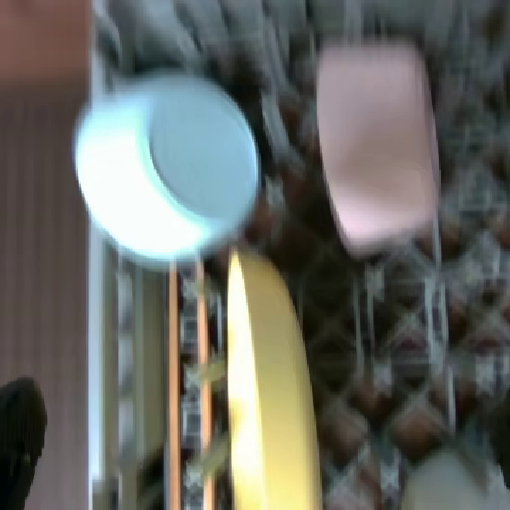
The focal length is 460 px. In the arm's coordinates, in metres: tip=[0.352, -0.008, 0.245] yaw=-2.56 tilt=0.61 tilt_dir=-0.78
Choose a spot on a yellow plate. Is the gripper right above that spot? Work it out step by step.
Yellow plate: at (268, 388)
Going straight down, the gripper lands at: (295, 384)
Error right in the image ≈ -0.009 m
Error up in the image ≈ -0.001 m
Image right, in the arm's axes = (cos(yaw), sin(yaw)) = (cos(-2.56), sin(-2.56)) = (-0.836, -0.549)
Image up, in the arm's axes = (-sin(yaw), cos(yaw)) = (0.549, -0.836)
Move = error right × image right + error up × image up = -0.009 × (-0.836, -0.549) + (-0.001) × (0.549, -0.836) = (0.007, 0.006) m
Goal = tip + move = (0.352, -0.008) + (0.007, 0.006) = (0.359, -0.002) m
Distance to move = √(0.007² + 0.006²) = 0.009 m
Lined up (within 0.02 m)? 0.009 < 0.02, so yes
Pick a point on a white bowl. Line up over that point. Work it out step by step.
White bowl: at (165, 139)
Going straight down, the gripper lands at: (295, 384)
Error right in the image ≈ -0.078 m
Error up in the image ≈ 0.123 m
Image right, in the arm's axes = (cos(yaw), sin(yaw)) = (cos(-2.56), sin(-2.56)) = (-0.836, -0.549)
Image up, in the arm's axes = (-sin(yaw), cos(yaw)) = (0.549, -0.836)
Move = error right × image right + error up × image up = -0.078 × (-0.836, -0.549) + 0.123 × (0.549, -0.836) = (0.133, -0.060) m
Goal = tip + move = (0.352, -0.008) + (0.133, -0.060) = (0.485, -0.068) m
Distance to move = √(0.133² + (-0.060)²) = 0.146 m
Lined up already (within 0.02 m)? 0.146 ≥ 0.02, so no
